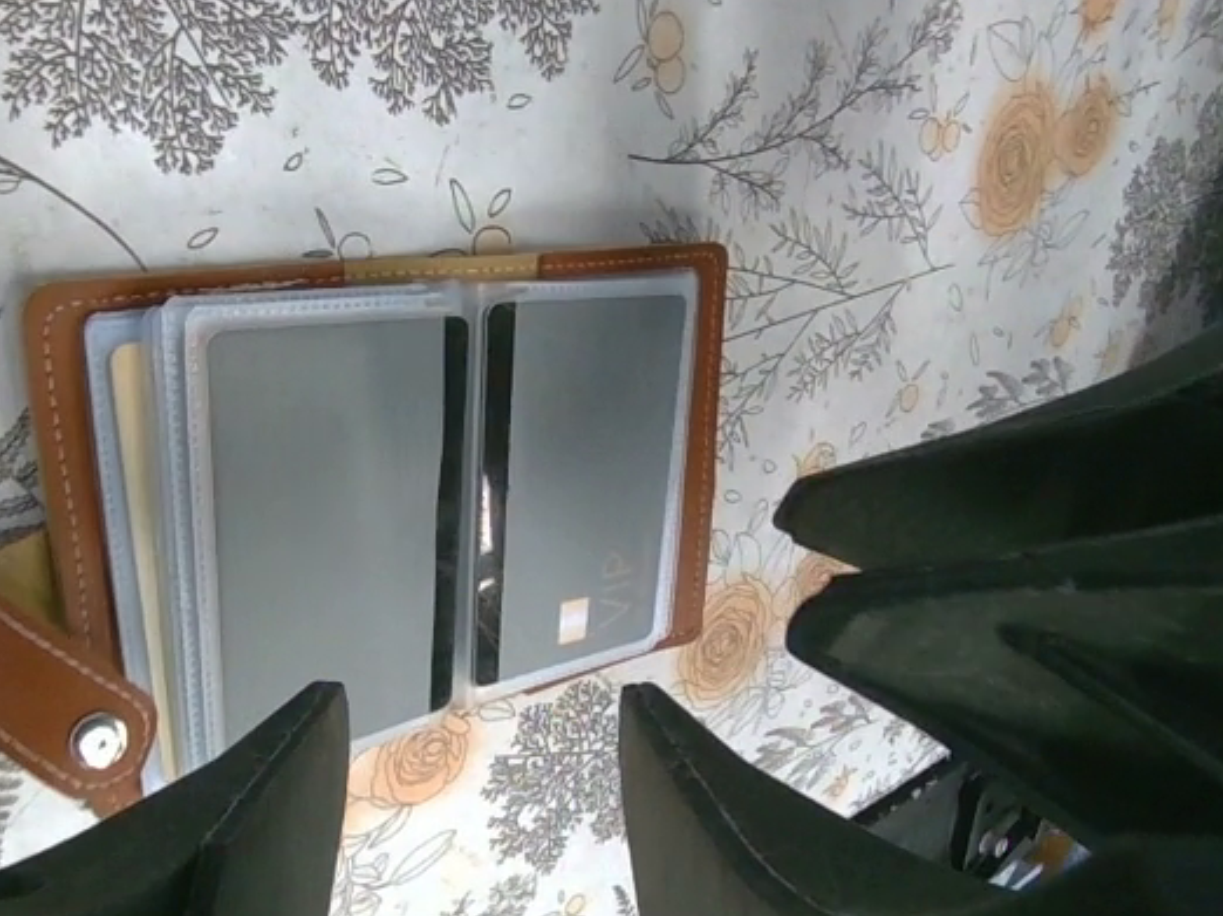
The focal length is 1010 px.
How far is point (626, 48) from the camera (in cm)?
20.9
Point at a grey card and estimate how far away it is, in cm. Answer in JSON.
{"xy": [326, 390], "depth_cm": 18.1}
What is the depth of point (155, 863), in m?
0.079
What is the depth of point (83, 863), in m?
0.078
